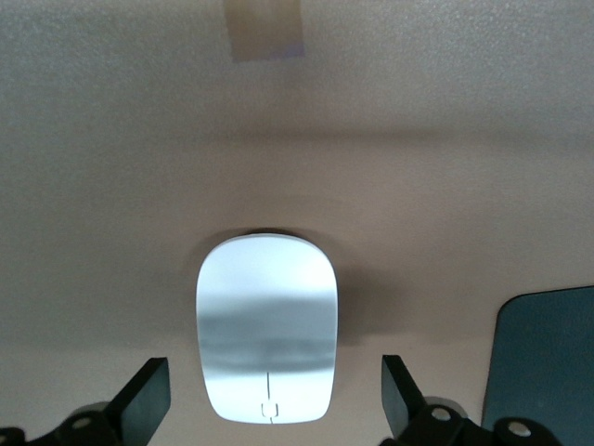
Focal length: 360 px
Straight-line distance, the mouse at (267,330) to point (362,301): 0.045m.
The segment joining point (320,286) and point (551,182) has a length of 0.101m.
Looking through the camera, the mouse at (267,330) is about 0.158m away.
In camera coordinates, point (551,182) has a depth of 0.141m.
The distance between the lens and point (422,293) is 0.165m.
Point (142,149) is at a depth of 0.133m.
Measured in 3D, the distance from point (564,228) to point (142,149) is 0.173m.
